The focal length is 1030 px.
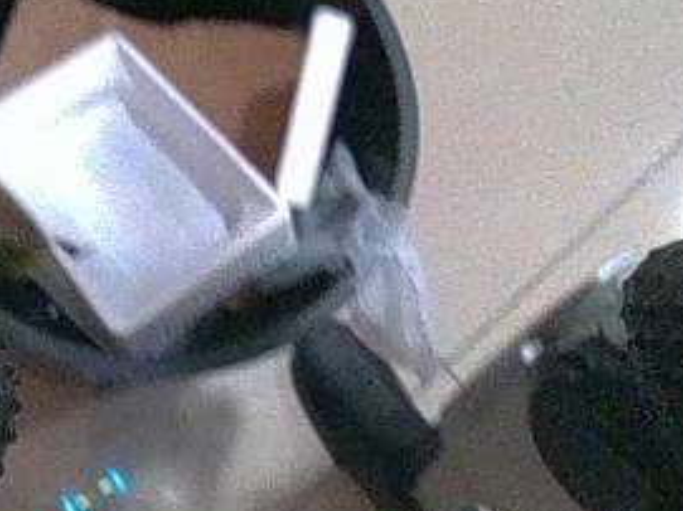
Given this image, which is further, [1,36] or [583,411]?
[1,36]

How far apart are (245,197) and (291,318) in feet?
0.19

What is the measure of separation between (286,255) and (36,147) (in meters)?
0.13

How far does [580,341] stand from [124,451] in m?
0.34

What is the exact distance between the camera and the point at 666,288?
99 mm

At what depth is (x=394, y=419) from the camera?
0.57m

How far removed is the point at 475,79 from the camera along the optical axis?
28.84 inches

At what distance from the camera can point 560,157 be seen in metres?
0.74

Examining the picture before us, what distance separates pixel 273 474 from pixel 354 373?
0.395ft

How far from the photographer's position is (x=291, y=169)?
18.45 inches

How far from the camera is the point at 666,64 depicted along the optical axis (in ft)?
2.60

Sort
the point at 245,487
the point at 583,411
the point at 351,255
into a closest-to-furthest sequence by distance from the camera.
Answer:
the point at 583,411, the point at 351,255, the point at 245,487

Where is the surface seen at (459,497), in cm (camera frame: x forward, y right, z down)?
(53.1, 6.0, 12.4)

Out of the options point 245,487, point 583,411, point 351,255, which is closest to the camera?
point 583,411

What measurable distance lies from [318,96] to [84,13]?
0.14 metres

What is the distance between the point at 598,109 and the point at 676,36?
98mm

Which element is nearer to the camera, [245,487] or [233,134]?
[233,134]

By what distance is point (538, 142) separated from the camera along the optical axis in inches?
29.12

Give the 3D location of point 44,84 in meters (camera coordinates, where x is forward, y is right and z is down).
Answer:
(0.459, -0.136, -0.078)

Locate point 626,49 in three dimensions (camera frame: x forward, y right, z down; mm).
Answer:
(783, 209, -153)

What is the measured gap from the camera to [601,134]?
75.9 cm

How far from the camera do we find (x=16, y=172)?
45.8 centimetres
